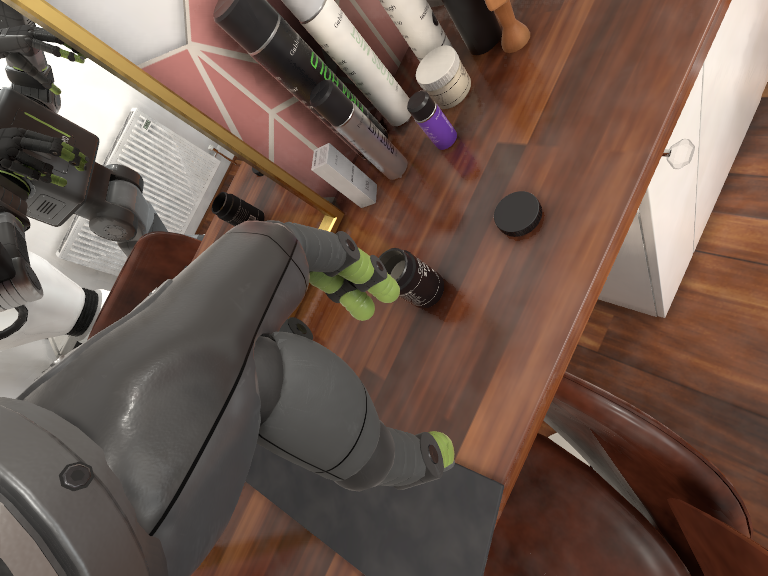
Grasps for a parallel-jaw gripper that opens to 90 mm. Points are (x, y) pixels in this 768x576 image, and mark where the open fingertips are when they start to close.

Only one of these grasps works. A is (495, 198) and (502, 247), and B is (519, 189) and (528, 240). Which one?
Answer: B

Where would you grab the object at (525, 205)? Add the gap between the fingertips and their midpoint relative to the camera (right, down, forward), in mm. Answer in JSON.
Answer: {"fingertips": [[491, 234], [547, 196]], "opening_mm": 75, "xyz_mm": [161, -86, 475]}

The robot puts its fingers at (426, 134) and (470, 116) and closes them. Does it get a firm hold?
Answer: No

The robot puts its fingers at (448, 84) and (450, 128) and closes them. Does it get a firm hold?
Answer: No

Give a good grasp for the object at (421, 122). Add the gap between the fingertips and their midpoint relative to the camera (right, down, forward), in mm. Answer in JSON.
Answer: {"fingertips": [[412, 130], [445, 101]], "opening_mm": 55, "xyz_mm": [60, -230, 535]}

